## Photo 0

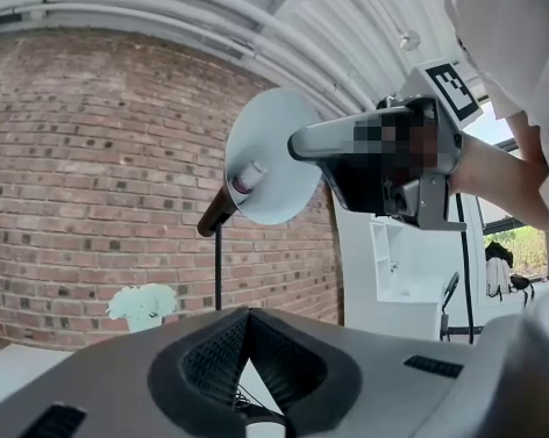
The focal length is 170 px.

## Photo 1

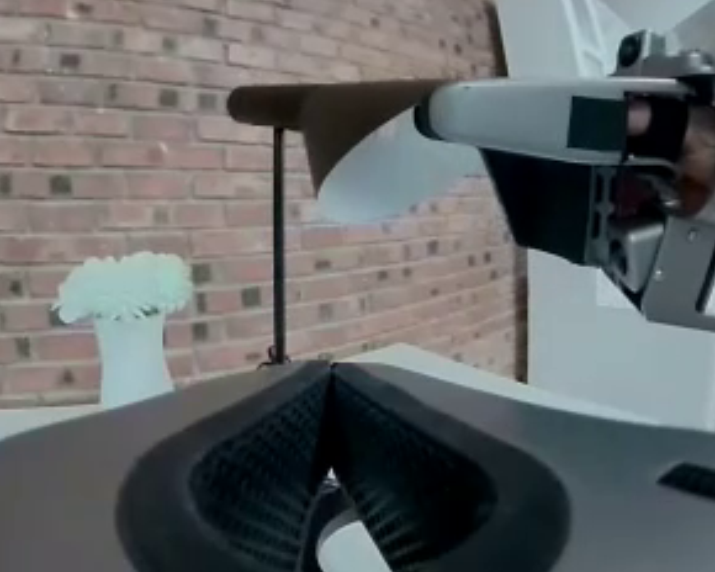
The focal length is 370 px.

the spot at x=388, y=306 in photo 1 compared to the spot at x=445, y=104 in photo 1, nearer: the spot at x=445, y=104 in photo 1
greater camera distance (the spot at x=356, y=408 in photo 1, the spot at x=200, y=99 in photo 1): the spot at x=200, y=99 in photo 1
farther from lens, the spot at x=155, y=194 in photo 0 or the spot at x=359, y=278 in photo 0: the spot at x=359, y=278 in photo 0
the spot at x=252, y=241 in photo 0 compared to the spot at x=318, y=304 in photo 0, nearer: the spot at x=252, y=241 in photo 0
